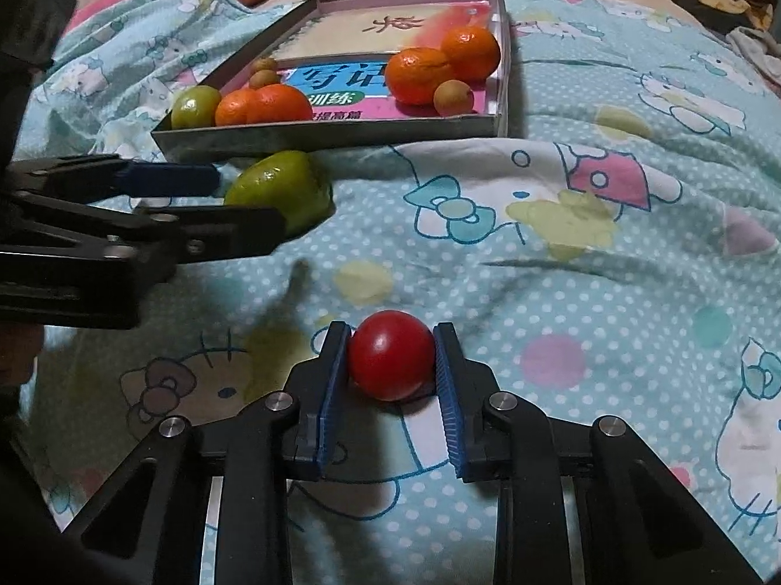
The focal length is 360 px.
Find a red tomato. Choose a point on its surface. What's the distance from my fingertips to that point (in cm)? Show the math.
Where the fingertips would meet: at (398, 339), depth: about 12.9 cm
Red tomato: at (390, 354), depth: about 10.5 cm
Ahead = object depth - fingertip depth = 10.5 - 12.9 = -2.4 cm
Right of the fingertips: about -0.2 cm
Down from the fingertips: about -0.2 cm
Straight-line distance = sqrt(ahead^2 + right^2 + down^2) = sqrt((-2.4)^2 + (-0.2)^2 + (-0.2)^2) = 2.4 cm
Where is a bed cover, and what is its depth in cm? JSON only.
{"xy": [577, 249], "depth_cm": 12.1}
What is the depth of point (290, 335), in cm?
13.4
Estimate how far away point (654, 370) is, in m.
0.095
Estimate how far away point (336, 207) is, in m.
0.169
